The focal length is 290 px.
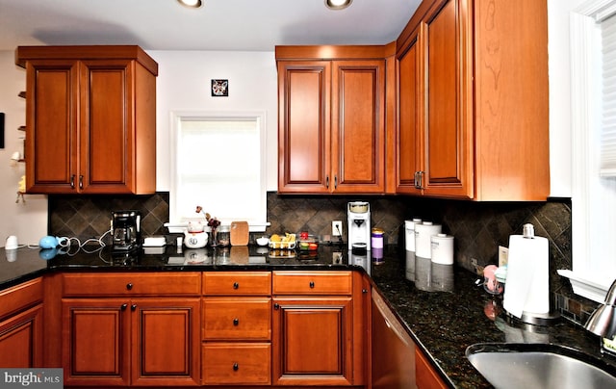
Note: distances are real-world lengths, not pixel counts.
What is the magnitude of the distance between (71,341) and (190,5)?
2252 millimetres

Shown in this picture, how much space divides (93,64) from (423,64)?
2.26 meters

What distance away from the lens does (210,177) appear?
253cm

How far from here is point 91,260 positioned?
1981 mm

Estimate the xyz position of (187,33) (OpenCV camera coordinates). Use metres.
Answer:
(-0.91, -1.22, 2.22)

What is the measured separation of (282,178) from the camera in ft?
7.15

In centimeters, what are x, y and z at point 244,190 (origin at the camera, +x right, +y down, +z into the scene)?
(-55, -4, 254)

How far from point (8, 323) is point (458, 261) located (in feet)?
8.60

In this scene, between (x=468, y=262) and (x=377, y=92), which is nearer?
(x=468, y=262)

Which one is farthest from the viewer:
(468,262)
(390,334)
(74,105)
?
(74,105)

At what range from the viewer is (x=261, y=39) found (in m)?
2.31

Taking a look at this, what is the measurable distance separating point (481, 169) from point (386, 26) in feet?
4.83

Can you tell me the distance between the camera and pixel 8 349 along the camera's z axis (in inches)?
62.3

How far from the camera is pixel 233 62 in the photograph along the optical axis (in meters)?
2.50

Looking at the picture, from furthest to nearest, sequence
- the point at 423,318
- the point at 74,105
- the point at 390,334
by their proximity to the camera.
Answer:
the point at 74,105 → the point at 390,334 → the point at 423,318

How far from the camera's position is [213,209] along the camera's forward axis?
2.52 m

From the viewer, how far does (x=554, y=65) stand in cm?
119

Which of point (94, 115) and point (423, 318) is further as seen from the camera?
point (94, 115)

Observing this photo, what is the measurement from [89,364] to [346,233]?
1.97 meters

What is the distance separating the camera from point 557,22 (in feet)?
3.85

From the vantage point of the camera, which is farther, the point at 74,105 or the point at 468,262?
the point at 74,105

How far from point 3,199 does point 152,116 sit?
1.41 meters

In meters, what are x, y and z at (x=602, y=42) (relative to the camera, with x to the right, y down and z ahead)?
(1.06, -0.55, 1.06)
